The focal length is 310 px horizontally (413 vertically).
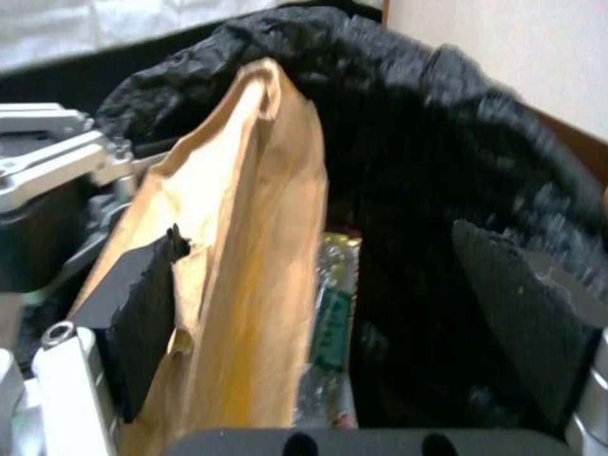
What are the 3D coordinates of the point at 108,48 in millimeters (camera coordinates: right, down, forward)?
(-253, -173, 396)

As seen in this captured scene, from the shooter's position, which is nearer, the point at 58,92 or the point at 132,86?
the point at 132,86

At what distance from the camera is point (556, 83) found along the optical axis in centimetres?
35.7

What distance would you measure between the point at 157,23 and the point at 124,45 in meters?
0.047

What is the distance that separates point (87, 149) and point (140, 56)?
0.357m

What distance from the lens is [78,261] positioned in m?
0.130

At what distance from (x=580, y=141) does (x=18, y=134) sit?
0.502 m

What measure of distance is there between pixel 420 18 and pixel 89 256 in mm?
512

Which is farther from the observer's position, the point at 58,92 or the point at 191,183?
the point at 58,92

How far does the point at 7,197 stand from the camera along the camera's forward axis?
0.105 metres

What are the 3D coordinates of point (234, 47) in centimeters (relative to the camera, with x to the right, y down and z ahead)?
(-3.9, -7.5, 17.1)

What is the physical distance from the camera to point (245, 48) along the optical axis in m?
0.172

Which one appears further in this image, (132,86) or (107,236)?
(132,86)

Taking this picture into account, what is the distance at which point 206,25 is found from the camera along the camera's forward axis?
0.439 meters

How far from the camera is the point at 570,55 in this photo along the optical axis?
1.110 ft

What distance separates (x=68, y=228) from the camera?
12.7 centimetres

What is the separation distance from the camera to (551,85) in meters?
0.361

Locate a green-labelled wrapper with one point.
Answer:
[332,303]
